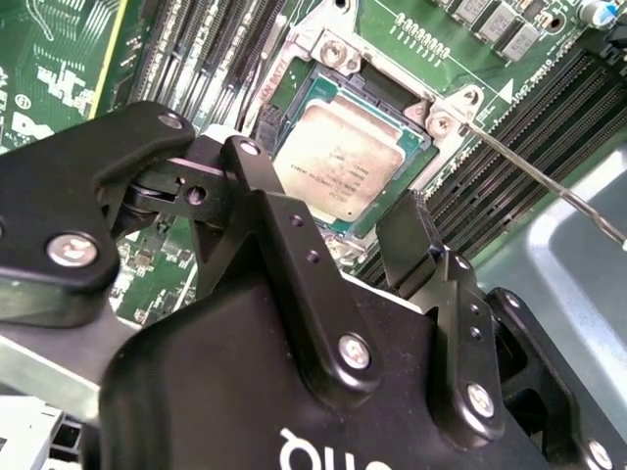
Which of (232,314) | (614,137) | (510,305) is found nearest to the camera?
(232,314)

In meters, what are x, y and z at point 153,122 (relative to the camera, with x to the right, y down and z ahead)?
(-0.041, -0.029, 0.100)

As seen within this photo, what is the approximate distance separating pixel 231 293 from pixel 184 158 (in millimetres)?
51

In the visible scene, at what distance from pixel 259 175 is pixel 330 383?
0.062 metres

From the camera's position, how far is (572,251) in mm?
157

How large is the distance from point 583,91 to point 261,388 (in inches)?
5.87

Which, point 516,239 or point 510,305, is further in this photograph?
point 516,239

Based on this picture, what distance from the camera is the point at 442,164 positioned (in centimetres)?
15.7

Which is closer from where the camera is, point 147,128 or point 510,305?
point 147,128

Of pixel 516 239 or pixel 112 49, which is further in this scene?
pixel 516 239

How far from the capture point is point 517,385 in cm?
10.6

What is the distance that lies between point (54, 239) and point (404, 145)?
0.118 meters

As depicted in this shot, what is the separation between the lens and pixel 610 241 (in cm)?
14.6

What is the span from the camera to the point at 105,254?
6.5cm

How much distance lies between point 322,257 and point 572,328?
112 mm

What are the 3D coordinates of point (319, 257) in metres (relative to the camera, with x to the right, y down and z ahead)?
(0.002, 0.005, 0.085)

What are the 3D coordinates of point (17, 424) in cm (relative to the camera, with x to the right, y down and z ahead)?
(-16.1, 10.5, 21.1)

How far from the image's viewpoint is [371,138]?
0.143 m

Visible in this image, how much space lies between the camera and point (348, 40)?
0.422 ft

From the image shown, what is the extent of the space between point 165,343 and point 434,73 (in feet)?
0.410

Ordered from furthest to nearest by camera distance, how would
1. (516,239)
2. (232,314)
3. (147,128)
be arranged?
(516,239) > (147,128) > (232,314)

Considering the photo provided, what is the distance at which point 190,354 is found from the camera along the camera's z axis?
6.0 cm

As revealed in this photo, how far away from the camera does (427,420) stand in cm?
7.3
